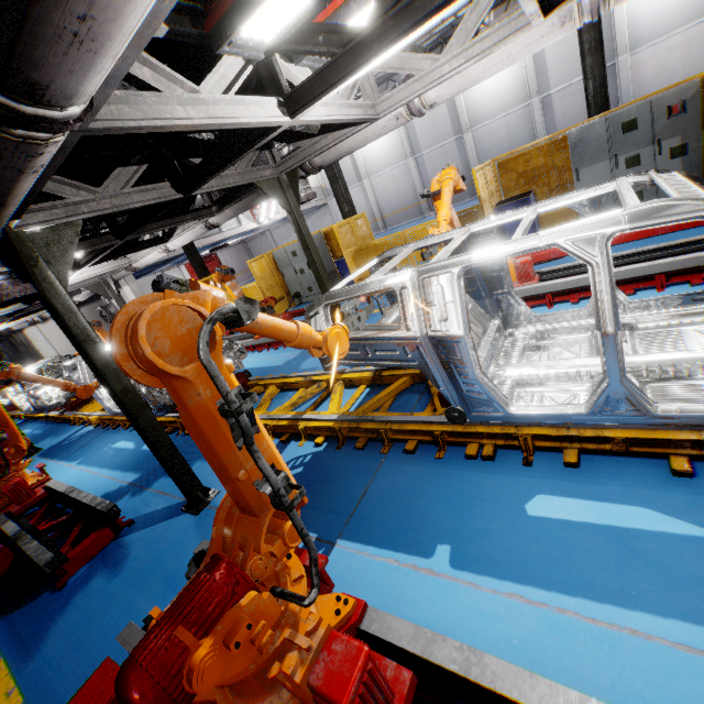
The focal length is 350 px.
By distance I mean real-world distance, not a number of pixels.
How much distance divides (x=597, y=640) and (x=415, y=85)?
5580 millimetres

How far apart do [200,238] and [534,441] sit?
21277 millimetres

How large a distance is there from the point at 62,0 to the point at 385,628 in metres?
2.88

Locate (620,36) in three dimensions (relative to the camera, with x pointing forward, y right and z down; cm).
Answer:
(1745, 1334, -1563)

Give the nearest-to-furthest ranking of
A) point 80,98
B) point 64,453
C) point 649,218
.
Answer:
point 80,98 → point 649,218 → point 64,453

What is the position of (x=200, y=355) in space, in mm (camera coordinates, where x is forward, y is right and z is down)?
(1382, -594, 15)

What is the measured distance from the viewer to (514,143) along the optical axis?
21812mm

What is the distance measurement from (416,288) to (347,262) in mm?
7884

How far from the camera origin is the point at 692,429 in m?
2.48

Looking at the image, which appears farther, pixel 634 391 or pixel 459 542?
pixel 459 542

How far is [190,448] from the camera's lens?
5.88 metres

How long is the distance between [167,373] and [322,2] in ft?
9.80

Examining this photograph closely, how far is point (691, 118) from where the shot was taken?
21.7 ft

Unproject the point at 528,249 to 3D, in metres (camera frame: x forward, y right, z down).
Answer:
(2.31, 1.16, -0.68)

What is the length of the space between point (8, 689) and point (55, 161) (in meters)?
4.28

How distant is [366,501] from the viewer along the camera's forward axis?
11.0ft

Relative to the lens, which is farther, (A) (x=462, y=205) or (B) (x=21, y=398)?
(A) (x=462, y=205)

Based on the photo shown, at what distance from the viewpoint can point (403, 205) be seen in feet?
88.6

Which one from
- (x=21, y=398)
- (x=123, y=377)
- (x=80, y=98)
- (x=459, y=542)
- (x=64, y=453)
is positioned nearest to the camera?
(x=80, y=98)

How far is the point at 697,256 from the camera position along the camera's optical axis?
14.3ft

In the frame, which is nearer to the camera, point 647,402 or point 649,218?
point 649,218

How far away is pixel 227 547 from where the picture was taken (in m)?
1.84

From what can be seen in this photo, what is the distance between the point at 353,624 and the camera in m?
1.98
